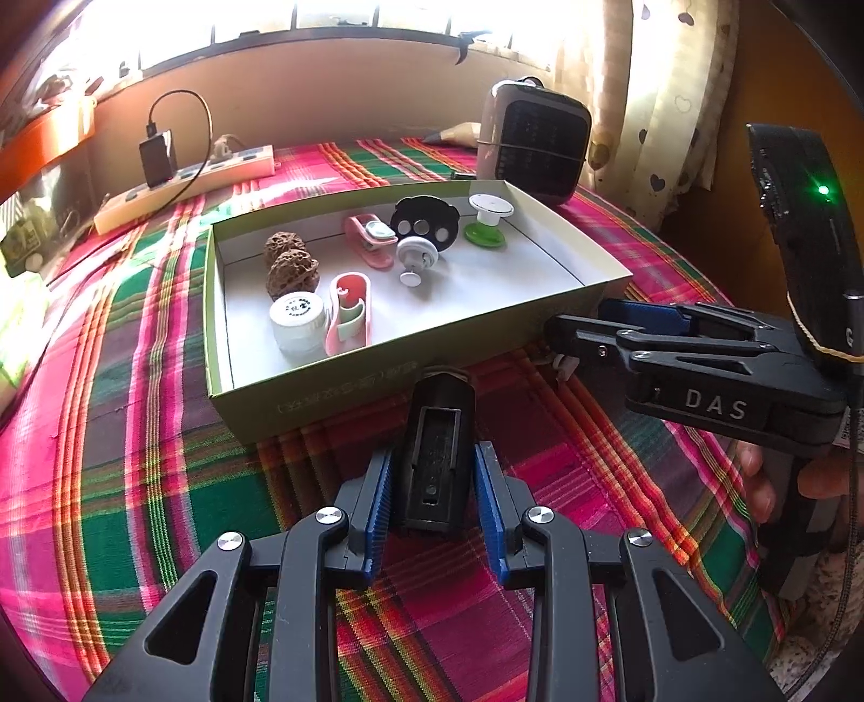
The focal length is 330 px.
Please check if the black block at (434, 459)'s width goes beyond 5cm. Answer: no
